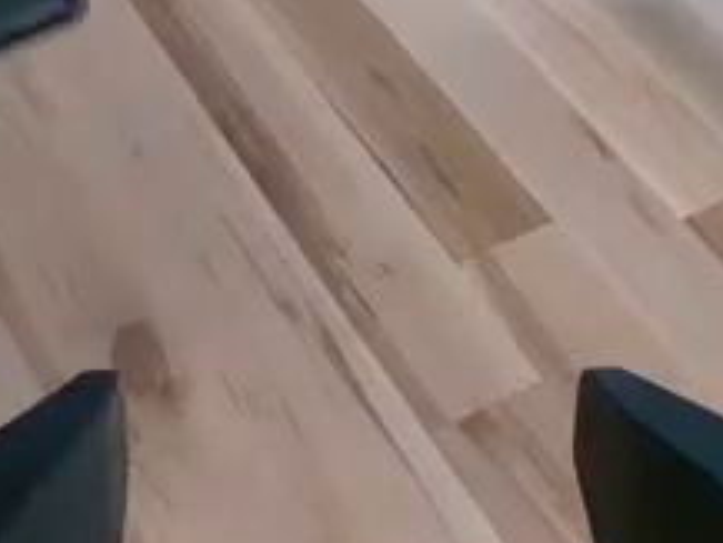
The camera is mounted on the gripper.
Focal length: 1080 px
Prompt: Estimate depth: the spot at pixel x=44, y=258.
Response: 33.7 centimetres.

Prompt: Let me know the depth of the spot at pixel x=64, y=431.
Response: 8.7 centimetres.

Prompt: Quick check: how far is the spot at pixel x=701, y=51 from the spot at pixel x=71, y=164?
Response: 26.3 centimetres.

Prompt: I want to know how far the spot at pixel x=311, y=508 is from the camera.
Response: 30.4 centimetres.

